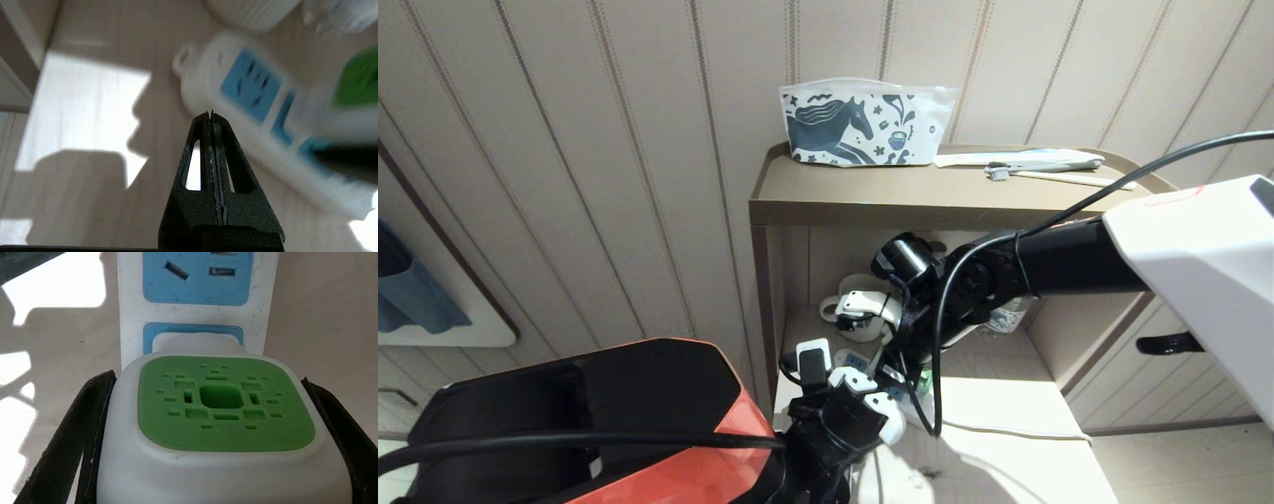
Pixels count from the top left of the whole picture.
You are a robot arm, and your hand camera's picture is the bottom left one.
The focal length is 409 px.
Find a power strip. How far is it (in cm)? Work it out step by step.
Position in the image: (202, 253)
Opposite edges: (118, 272), (275, 272)
Span in pixels = 275 - 118 = 157 px
Physical span ≈ 5.4 cm
Depth = focal length · physical span / span in pixels = 409 · 5.4 / 157 = 14.1 cm
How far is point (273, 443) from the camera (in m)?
0.078
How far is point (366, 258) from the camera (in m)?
0.189
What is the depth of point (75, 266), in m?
0.170
